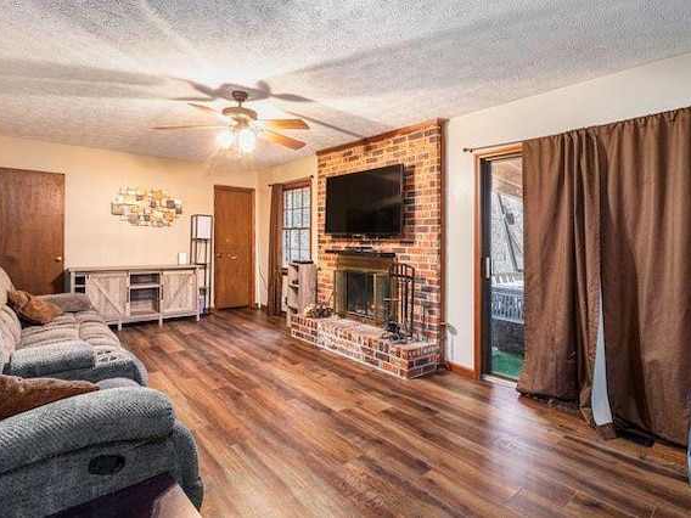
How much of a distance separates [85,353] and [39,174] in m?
4.03

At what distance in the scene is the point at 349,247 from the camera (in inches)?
194

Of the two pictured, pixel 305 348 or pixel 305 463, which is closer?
pixel 305 463

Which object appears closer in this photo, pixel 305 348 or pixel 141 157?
pixel 305 348

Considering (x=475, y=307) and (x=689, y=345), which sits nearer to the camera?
(x=689, y=345)

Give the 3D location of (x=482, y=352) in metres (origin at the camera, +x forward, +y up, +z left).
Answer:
(3.65, -0.84, -1.23)

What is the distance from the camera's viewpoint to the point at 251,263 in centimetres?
702

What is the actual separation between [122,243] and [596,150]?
576cm

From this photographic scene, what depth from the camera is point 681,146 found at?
2.45 m

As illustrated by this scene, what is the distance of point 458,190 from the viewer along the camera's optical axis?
12.6 feet

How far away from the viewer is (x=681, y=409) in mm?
2414

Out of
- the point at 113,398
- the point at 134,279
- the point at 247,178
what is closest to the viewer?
the point at 113,398

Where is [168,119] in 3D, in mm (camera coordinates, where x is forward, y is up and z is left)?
(3993, 1377, 1751)

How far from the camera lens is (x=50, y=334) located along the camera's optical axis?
2.93 metres

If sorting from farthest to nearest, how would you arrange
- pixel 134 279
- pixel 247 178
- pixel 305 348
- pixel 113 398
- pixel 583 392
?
pixel 247 178 → pixel 134 279 → pixel 305 348 → pixel 583 392 → pixel 113 398

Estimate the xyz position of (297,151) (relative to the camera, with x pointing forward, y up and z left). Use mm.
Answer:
(5520, 1468, 656)

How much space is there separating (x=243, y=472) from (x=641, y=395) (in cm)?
251

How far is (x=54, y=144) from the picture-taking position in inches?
203

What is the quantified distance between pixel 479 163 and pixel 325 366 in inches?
93.4

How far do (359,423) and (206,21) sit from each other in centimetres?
258

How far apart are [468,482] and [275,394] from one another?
162 centimetres

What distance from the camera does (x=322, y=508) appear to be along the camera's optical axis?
72.8 inches

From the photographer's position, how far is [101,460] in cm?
126
